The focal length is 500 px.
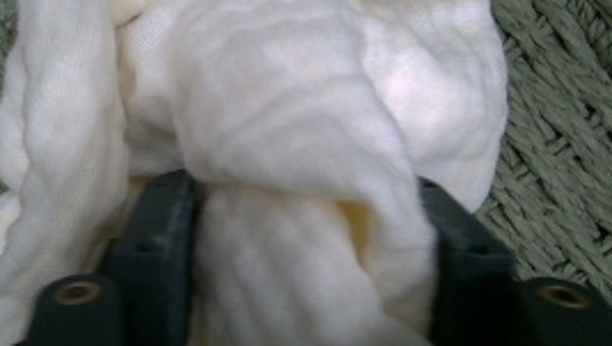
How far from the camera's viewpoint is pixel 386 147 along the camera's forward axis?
0.083 metres

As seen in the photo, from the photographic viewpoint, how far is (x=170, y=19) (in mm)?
93

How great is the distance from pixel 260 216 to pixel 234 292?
1.3 cm

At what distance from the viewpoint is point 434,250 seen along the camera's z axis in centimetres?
7.9

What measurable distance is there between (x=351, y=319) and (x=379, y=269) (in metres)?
0.011

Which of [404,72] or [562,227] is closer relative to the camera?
[404,72]

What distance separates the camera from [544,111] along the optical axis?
0.130m

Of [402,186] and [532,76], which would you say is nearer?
[402,186]

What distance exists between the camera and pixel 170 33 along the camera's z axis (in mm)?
93

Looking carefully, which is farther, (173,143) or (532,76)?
(532,76)

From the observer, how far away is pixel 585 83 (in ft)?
0.433

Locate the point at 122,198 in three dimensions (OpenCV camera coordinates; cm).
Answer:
(-3.5, 0.5, 9.1)

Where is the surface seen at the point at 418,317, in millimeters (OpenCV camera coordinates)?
(17, 22, 79)

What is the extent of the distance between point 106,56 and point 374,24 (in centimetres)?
5.0

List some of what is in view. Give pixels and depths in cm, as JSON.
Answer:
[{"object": "cloth", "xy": [299, 99], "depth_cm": 8.3}]

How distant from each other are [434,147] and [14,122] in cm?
8.2

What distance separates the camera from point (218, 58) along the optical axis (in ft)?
0.290

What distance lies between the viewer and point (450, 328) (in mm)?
77
